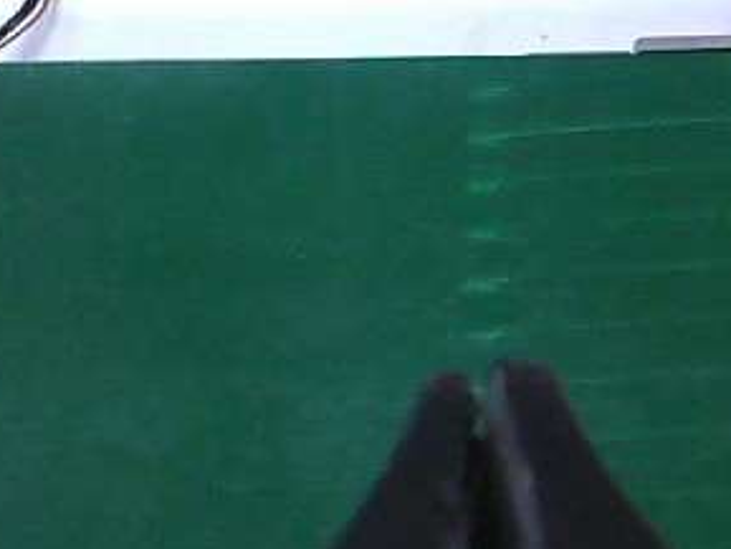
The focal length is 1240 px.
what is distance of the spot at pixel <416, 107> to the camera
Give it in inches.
About 13.8 in
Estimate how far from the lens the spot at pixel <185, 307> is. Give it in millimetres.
About 333 mm
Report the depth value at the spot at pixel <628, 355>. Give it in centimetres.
About 31.2 cm
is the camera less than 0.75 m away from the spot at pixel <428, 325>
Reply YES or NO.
YES
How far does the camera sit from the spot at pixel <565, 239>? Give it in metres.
About 0.328 m
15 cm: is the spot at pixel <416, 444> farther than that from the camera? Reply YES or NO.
NO
